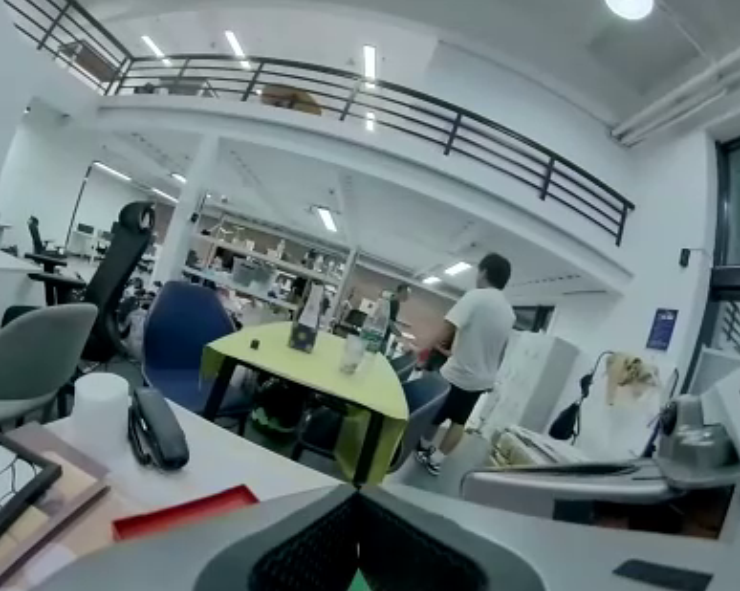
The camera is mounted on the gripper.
does the railed mezzanine @ (373, 96) sit closer to the lens than point (333, 182) does
1. No 2. Yes
Answer: 2.
Tell me the distance from the camera to point (217, 272).
1. 496 cm 2. 757 cm 3. 325 cm
Answer: 3.
What's the depth to point (194, 261)?
1. 660 cm 2. 342 cm
Answer: 2.
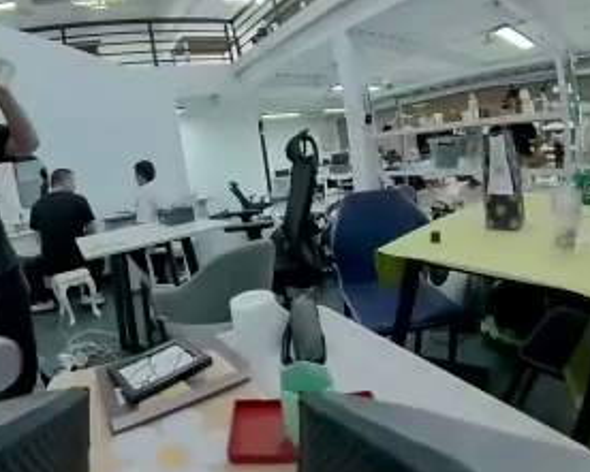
does the tray @ (257, 432) sit closer to the lens than point (274, 16) does
1. No 2. Yes
Answer: 2.
Tell me the distance from the camera to the cup @ (308, 383).
1. 38 cm 2. 59 cm
Answer: 1.
What's the depth to point (140, 180)?
1. 436 cm 2. 234 cm
Answer: 2.
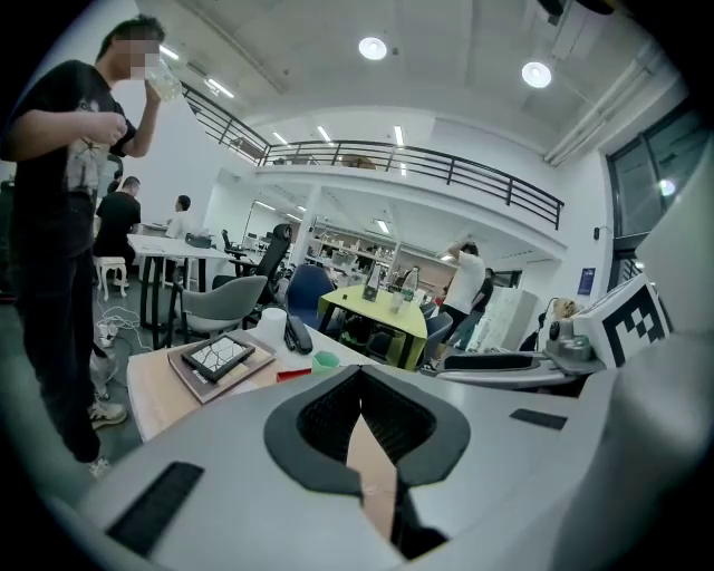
does the cup @ (326, 361) sit closer to the lens than point (248, 311) does
1. Yes 2. No
Answer: 1.
Tell me the distance from the camera to point (485, 301).
1. 179 cm 2. 260 cm 3. 123 cm 4. 378 cm
Answer: 2.
What's the depth to point (416, 311)?
1. 130 cm 2. 242 cm 3. 448 cm 4. 830 cm
Answer: 1.
